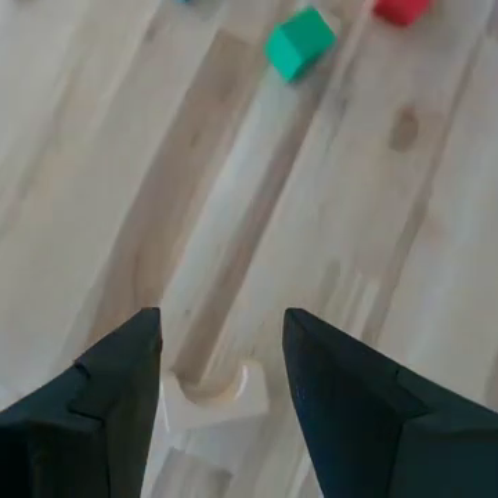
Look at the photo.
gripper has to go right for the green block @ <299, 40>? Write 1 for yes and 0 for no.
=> 1
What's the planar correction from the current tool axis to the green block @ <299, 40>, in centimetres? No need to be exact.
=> right by 6 and up by 9
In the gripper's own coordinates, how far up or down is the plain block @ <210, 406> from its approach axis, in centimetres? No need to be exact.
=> down by 13
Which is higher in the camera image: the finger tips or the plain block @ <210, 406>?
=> the finger tips
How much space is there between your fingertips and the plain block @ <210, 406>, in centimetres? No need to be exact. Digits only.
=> 18
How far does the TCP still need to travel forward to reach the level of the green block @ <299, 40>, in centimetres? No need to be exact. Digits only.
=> 22
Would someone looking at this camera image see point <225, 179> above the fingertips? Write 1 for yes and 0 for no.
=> 1
